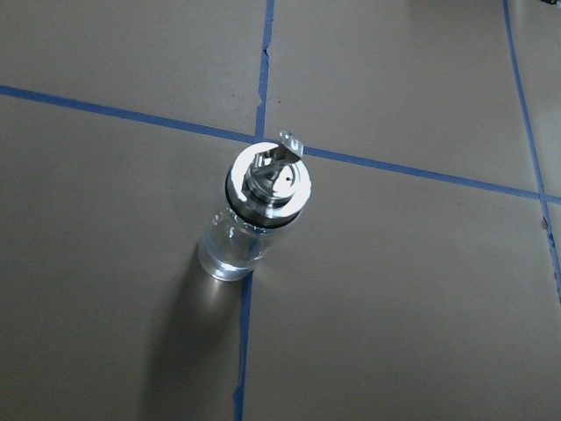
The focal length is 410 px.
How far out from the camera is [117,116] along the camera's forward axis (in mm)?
408

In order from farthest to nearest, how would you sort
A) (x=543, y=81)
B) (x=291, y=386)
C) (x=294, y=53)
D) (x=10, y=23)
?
1. (x=543, y=81)
2. (x=294, y=53)
3. (x=10, y=23)
4. (x=291, y=386)

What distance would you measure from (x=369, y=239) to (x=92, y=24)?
14.95 inches

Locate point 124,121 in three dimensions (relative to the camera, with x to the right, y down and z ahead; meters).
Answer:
(-0.158, -0.088, 0.409)

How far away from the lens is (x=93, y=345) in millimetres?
334

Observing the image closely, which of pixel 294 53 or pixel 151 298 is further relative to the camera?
pixel 294 53

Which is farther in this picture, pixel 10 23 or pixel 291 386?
pixel 10 23

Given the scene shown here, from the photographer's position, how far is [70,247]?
35.4 cm

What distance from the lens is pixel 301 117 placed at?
0.477m

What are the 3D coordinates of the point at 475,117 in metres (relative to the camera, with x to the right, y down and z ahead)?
(0.272, -0.129, 0.569)

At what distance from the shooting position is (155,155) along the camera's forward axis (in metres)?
0.406

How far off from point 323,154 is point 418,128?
0.487ft

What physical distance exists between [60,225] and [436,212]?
405 millimetres

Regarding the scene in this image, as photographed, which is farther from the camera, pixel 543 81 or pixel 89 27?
pixel 543 81

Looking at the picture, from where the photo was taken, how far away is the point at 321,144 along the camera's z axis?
473 millimetres

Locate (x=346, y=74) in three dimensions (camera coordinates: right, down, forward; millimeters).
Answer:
(84, -173, 522)

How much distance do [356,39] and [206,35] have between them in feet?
0.672

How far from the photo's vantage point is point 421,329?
1.413ft

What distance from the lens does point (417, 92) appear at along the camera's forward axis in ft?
1.805

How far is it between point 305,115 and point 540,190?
35.0 cm

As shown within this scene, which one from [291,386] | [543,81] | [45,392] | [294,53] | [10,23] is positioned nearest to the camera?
[45,392]

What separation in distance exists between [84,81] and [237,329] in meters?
0.291

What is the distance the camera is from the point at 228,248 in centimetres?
31.7
